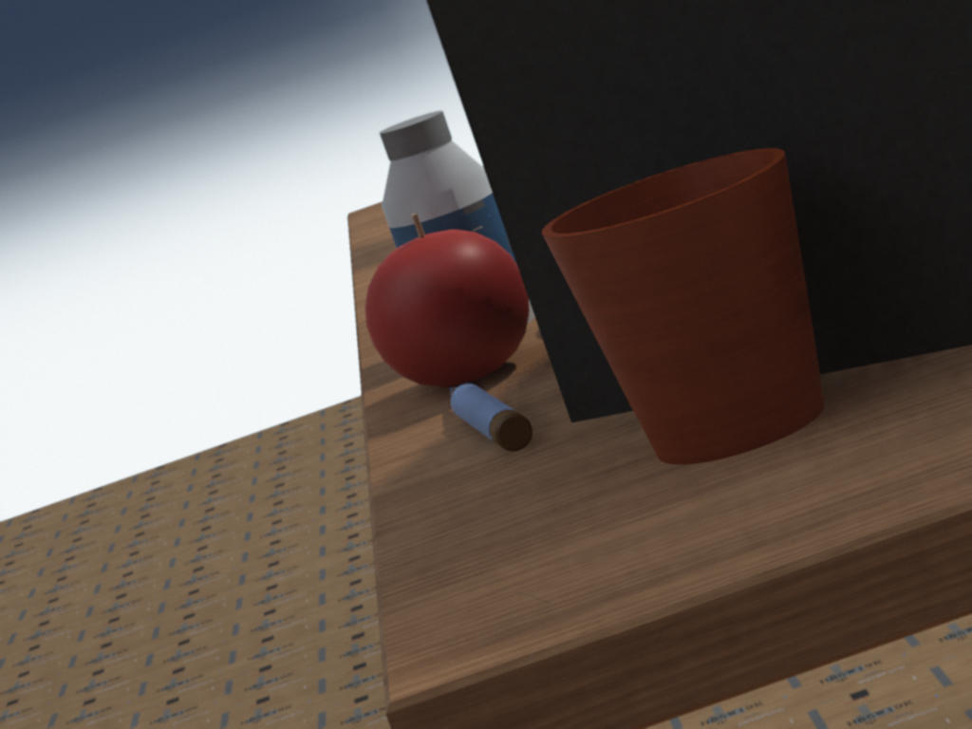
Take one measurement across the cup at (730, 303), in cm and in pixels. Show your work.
True size ≈ 6.7 cm
Edges: (601, 346), (804, 279)
Size in pixels = √((804 - 601)² + (346 - 279)²) = 214 px
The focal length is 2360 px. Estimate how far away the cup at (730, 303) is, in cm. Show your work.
Distance = focal length × true size / size in pixels = 2360 × 6.7 / 214 = 73.9 cm
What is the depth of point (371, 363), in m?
1.09
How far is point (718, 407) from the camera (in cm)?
72.9
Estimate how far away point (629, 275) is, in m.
0.72
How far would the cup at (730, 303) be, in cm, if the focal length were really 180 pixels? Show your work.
Distance = focal length × true size / size in pixels = 180 × 6.7 / 214 = 5.6 cm
